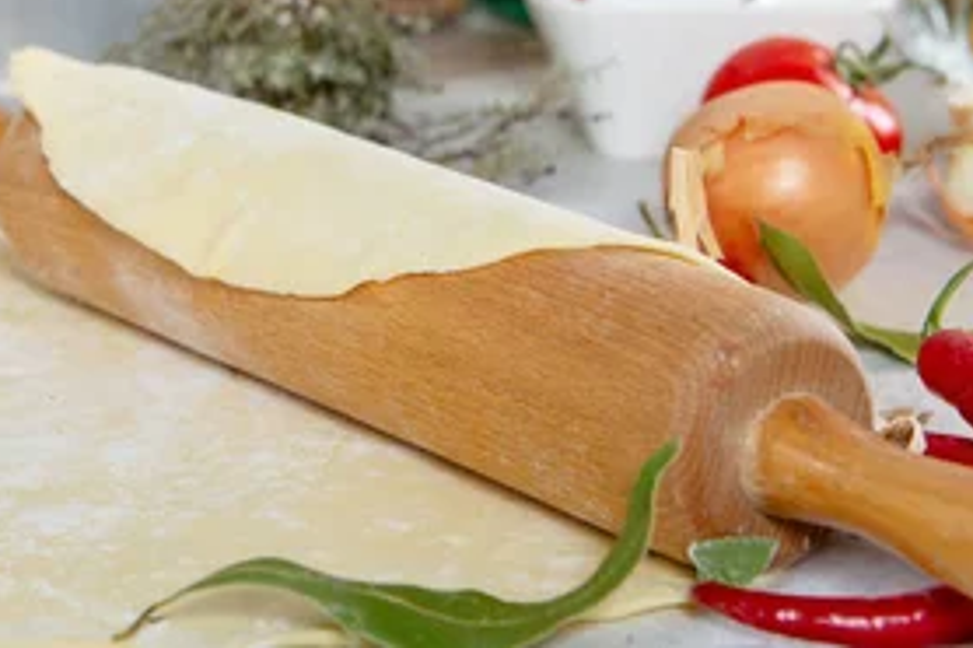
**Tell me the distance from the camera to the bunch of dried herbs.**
about 129 centimeters

